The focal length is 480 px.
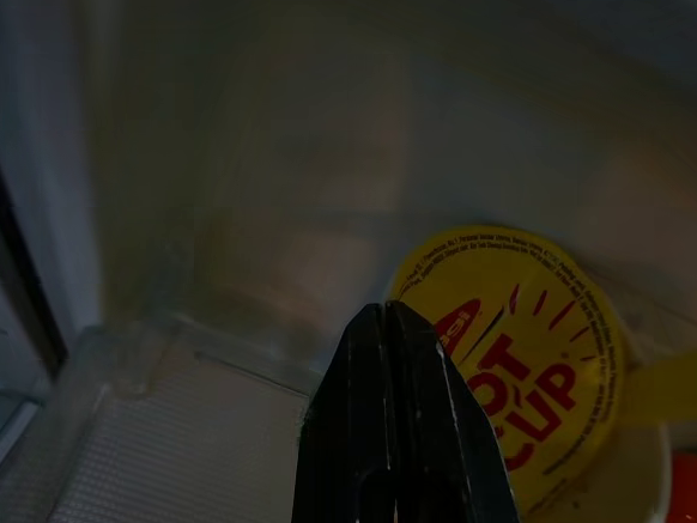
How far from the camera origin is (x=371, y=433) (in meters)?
0.069

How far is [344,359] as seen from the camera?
8.2 cm

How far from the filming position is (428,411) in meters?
0.072

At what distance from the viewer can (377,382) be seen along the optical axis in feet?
0.253

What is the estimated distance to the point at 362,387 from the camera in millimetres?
76

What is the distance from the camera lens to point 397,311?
0.092 m

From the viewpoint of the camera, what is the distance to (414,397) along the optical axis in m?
0.073
